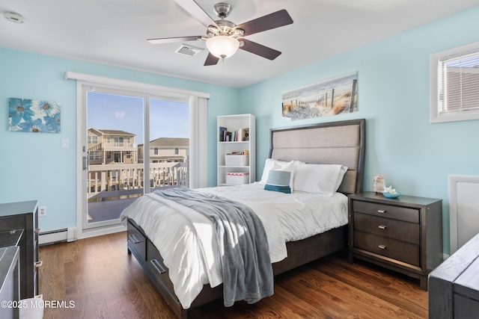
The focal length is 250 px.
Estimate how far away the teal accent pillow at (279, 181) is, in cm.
305.4
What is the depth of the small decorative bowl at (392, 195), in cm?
245.9
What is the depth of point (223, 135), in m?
4.59
